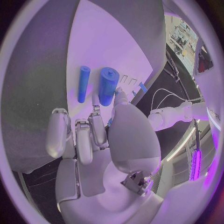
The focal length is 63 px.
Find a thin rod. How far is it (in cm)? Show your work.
Location: (83, 83)
Edge pixels: (81, 103), (85, 67)
Span in the image = sqrt((85 - 81)^2 + (103 - 67)^2) = 36 px
Physical span: about 4.9 cm
Distance from the camera = focal length * physical span / span in the image = 63 * 4.9 / 36 = 8.6 cm
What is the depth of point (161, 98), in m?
0.58
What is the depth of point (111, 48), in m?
0.08
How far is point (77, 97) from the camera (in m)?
0.11
